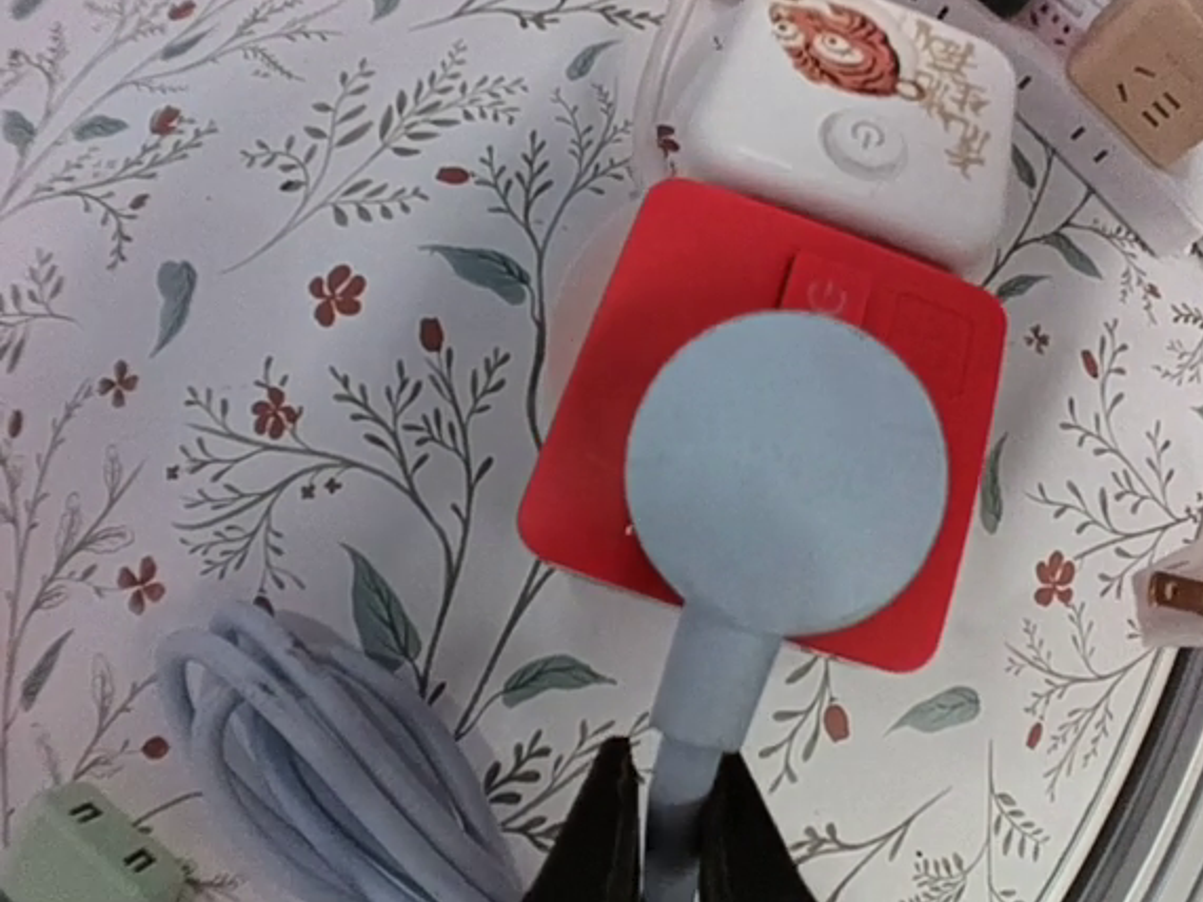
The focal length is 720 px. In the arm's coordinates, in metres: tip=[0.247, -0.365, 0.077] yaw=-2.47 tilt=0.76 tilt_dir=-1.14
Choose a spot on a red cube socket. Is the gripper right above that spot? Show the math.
Red cube socket: pixel (713, 256)
Where the gripper would land: (669, 771)
Gap right in the picture ≈ 0.004 m
Gap up in the picture ≈ 0.074 m
Picture right, in the arm's axes = (cos(yaw), sin(yaw)) = (cos(-2.47), sin(-2.47)) = (-0.783, -0.622)
Picture up, in the arm's axes = (-sin(yaw), cos(yaw)) = (0.622, -0.783)
Move = gap right × picture right + gap up × picture up = 0.004 × (-0.783, -0.622) + 0.074 × (0.622, -0.783) = (0.043, -0.060) m
Target = tip + move = (0.247, -0.365) + (0.043, -0.060) = (0.290, -0.425) m
Distance to move = √(0.043² + (-0.060)²) = 0.074 m
Lined up (within 0.02 m)? 0.074 ≥ 0.02, so no
